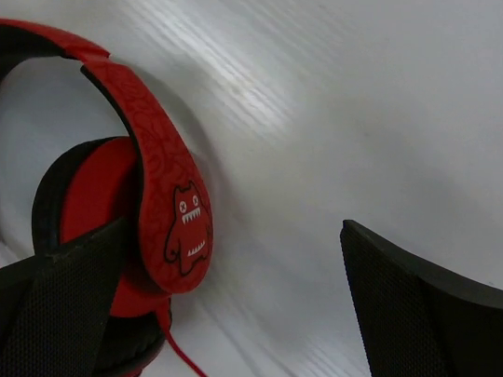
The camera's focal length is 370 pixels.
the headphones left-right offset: 38 millimeters left
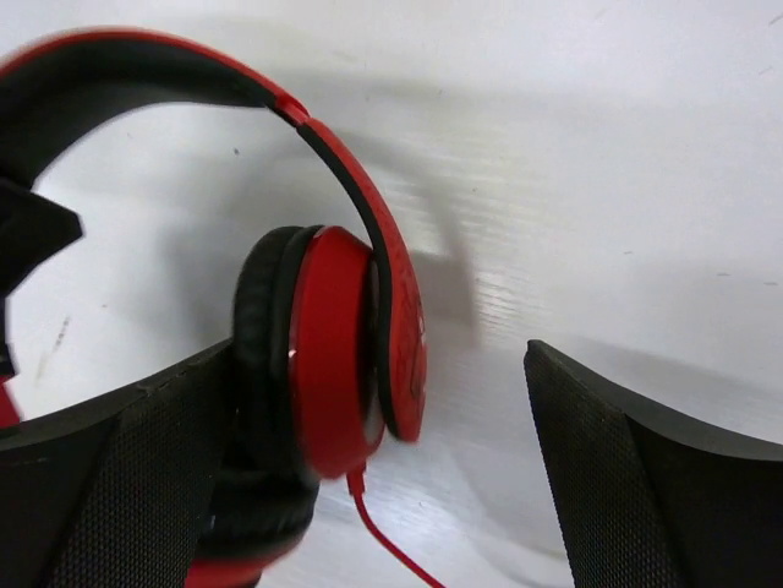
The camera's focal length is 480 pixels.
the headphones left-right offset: 16 millimeters left
